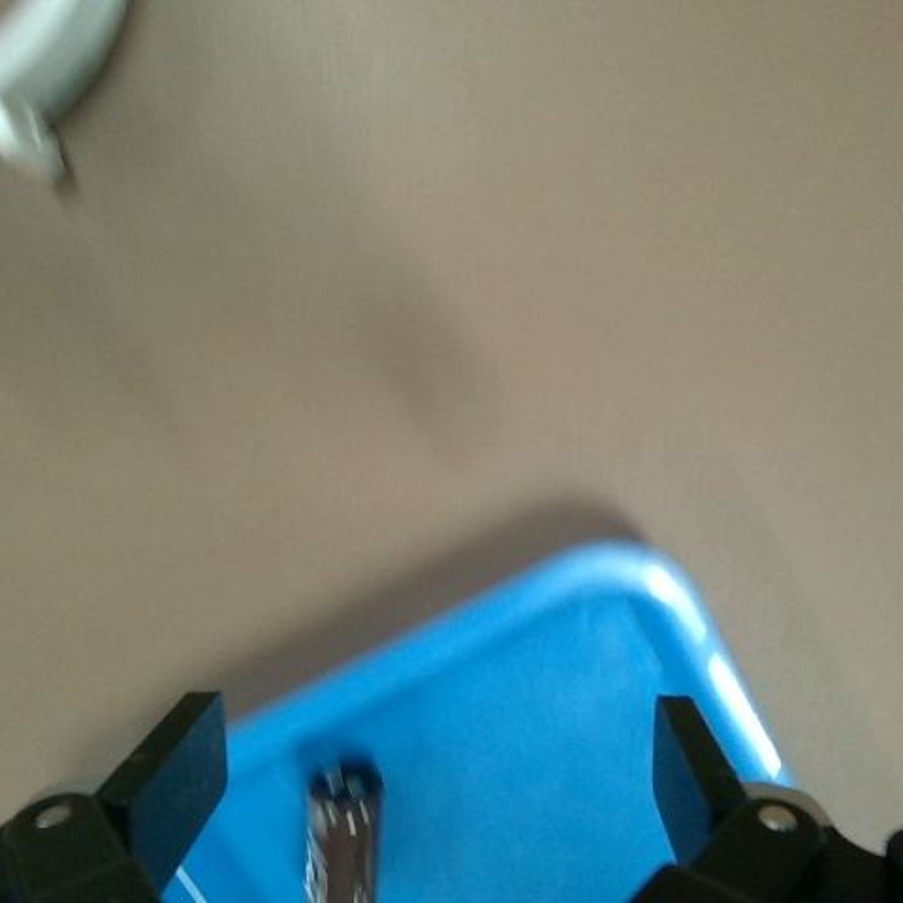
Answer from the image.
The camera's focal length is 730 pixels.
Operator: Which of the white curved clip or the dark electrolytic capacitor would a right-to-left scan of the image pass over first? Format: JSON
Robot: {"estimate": "the dark electrolytic capacitor"}
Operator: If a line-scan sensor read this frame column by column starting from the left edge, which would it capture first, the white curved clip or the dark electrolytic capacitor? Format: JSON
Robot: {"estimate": "the white curved clip"}
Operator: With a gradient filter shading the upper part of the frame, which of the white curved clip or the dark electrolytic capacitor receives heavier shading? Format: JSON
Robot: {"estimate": "the white curved clip"}
